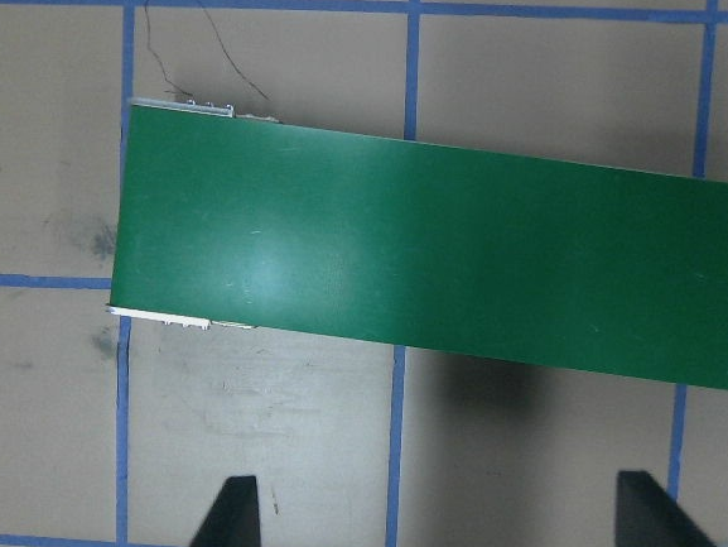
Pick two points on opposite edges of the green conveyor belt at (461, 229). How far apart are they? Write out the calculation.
Actual span ≈ 14.7 cm
Edges: (446, 350), (472, 151)
Apparent span = √((472 - 446)² + (350 - 151)²) = 201 px
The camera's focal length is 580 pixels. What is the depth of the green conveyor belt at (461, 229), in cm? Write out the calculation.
Distance from the camera = focal length × actual span / apparent span = 580 × 14.7 / 201 = 42.4 cm
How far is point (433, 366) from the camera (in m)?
0.504
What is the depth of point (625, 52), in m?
0.485
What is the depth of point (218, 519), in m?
0.123
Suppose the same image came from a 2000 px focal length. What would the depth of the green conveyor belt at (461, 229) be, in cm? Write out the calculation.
Distance from the camera = focal length × actual span / apparent span = 2000 × 14.7 / 201 = 146.3 cm
